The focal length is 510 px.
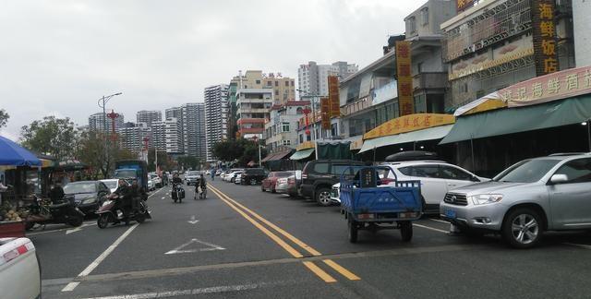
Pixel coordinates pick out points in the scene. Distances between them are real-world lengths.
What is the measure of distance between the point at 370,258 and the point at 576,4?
55.1 ft

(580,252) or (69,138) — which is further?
(69,138)

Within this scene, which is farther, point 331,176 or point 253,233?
point 331,176

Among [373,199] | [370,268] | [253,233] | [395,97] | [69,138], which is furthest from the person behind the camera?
[69,138]

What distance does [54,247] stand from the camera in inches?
452

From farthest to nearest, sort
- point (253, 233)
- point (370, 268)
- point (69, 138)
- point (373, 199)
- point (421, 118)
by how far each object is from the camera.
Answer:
1. point (69, 138)
2. point (421, 118)
3. point (253, 233)
4. point (373, 199)
5. point (370, 268)

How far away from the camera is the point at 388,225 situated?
39.8 ft

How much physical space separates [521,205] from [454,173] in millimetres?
5554

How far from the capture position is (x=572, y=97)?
14141 mm

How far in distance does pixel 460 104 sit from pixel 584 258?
67.2 ft

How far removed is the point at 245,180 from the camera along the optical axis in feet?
162

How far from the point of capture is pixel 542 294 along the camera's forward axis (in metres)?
5.91

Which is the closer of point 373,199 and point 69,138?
point 373,199

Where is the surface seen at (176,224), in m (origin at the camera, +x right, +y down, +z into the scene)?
(-3.54, 2.25, 15.19)

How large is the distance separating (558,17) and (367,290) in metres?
18.9

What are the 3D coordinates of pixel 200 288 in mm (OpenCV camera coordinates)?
(-1262, 1853, 6781)

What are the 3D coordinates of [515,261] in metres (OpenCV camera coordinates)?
(3.39, 1.73, 7.83)

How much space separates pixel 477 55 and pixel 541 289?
2164 centimetres

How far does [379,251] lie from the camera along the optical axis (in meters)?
9.18

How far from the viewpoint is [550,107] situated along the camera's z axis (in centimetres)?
1499

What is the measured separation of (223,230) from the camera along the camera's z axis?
1316 cm

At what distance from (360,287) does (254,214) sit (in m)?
11.1

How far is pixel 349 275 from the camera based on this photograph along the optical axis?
23.6 feet
